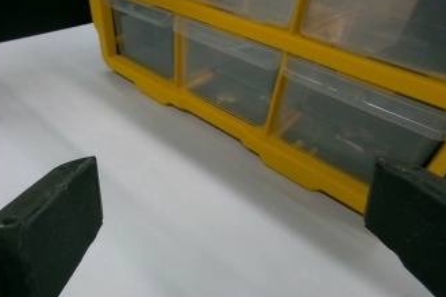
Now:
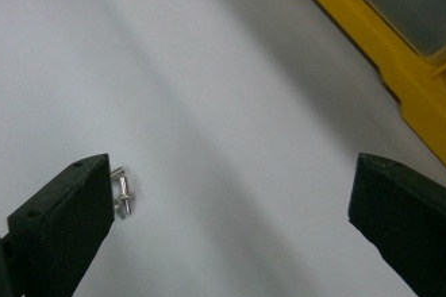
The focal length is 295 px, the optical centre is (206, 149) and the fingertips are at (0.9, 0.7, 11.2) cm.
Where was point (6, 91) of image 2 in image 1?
out of view
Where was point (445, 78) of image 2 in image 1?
[274, 134]
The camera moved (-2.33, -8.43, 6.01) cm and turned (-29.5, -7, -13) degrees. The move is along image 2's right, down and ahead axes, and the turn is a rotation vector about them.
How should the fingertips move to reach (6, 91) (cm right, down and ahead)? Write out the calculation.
Same point in image 1: out of view, so can't triangulate
Depth by eye ≈ 16.3 cm
Right of the camera ≈ -11.2 cm
Down from the camera ≈ -3.3 cm
From the fingertips = (right, down, depth) - fingertips = (-11.2, -3.3, 16.3) - (0.9, 0.7, 11.2) = (-12.1, -4.0, 5.1) cm
Between the fingers? no
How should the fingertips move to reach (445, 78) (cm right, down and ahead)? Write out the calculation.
Same point in image 1: (274, 134)
Lens distortion: small
With the camera's turn undone = (274, 134) rotated by (29.5, 7, 13) degrees = (351, -15)
Disparity in x = 351 - 445 = -94 px
Pixels from centre = 351 - 206 = 145 px
Depth = (focal length · move right - pixels from centre · move ahead) / disparity = (295 · (-2.33) - 145 · 6.01) / (-94) = (-687.35 - 871.45) / (-94) = -1558.8 / (-94) = 16.6 cm
Right of the camera ≈ 13.6 cm
Down from the camera ≈ -4.0 cm
From the fingertips = (right, down, depth) - fingertips = (13.6, -4.0, 16.6) - (0.9, 0.7, 11.2) = (12.7, -4.7, 5.4) cm
Between the fingers? no
